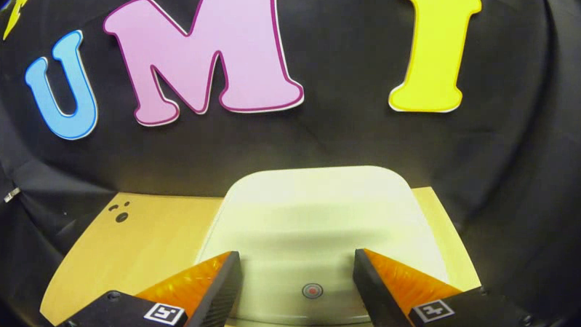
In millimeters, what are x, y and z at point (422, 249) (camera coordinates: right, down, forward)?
(111, 83, 161)

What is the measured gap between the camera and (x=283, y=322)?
0.402 feet

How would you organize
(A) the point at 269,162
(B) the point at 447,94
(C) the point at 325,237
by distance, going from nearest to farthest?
(C) the point at 325,237
(B) the point at 447,94
(A) the point at 269,162

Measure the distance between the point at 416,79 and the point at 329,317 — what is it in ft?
1.26

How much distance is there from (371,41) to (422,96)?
14.1 cm

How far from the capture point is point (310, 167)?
1.605ft

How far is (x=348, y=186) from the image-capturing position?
25.1cm

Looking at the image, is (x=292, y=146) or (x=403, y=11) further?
(x=292, y=146)

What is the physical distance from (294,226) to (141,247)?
1.824 ft

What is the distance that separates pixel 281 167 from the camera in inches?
19.66

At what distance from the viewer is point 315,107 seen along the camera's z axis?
38.4 centimetres

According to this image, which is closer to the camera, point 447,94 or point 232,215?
point 232,215

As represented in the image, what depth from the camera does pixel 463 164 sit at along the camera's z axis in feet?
1.46

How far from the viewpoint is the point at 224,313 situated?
0.315ft

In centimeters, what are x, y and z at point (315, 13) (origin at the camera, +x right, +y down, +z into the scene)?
(3.5, -24.1, 26.6)

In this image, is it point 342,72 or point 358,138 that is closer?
point 342,72

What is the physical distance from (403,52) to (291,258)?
13.81 inches

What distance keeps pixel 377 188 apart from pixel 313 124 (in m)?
0.21

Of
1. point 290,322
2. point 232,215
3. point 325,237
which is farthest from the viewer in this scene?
point 232,215

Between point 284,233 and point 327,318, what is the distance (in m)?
0.10

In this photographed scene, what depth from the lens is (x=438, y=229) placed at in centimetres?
42.3

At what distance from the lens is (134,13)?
0.25 meters

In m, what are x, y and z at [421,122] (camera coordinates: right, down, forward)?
(0.245, -0.085, 0.382)
